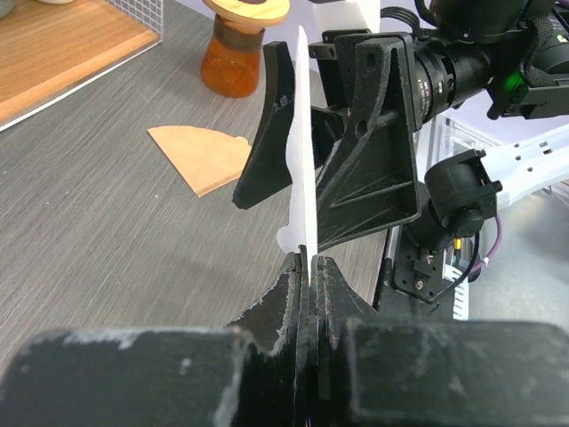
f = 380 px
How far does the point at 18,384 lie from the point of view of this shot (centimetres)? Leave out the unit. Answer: 3.2
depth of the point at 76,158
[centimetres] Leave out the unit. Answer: 46.6
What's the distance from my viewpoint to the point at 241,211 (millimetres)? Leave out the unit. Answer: 490
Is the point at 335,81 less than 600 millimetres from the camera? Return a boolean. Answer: True
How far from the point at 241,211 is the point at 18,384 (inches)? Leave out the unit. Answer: 18.1
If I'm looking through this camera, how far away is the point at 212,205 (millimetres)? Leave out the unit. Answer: 483
